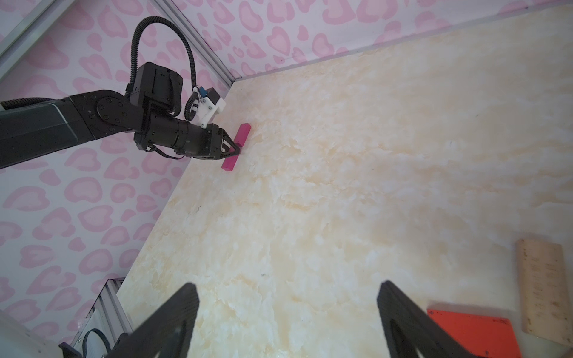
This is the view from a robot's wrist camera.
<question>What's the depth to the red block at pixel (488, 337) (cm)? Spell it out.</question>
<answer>Eighteen centimetres</answer>
